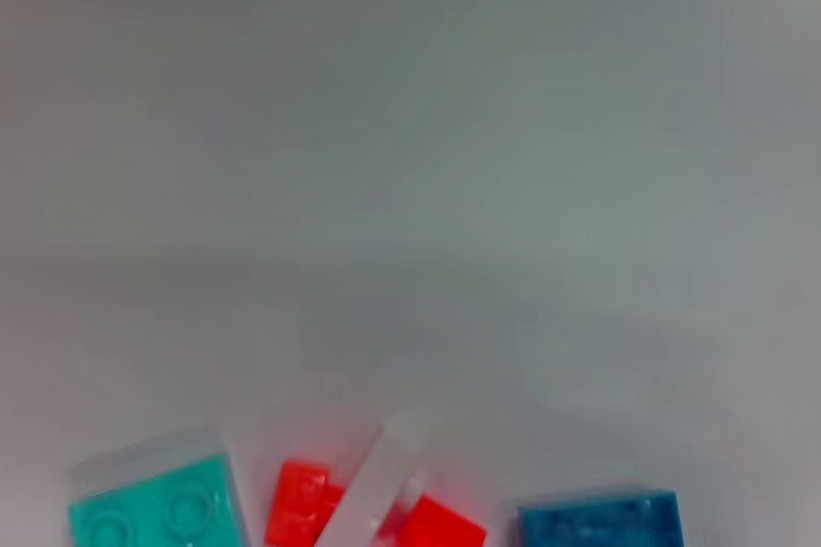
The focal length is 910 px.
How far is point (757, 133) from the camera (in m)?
0.213
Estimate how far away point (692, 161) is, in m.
0.210
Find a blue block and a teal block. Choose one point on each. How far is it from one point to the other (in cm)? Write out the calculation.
Blue block: at (602, 525), depth ≈ 18.5 cm
Teal block: at (161, 519), depth ≈ 17.9 cm
Offset in the image plane ≈ 8.7 cm
Depth offset = 18.5 - 17.9 = 0.6 cm
Straight-line distance = √(offset in the image plane² + depth offset²) = √(8.7² + 0.6²) = 8.7 cm
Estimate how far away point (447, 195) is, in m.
0.205
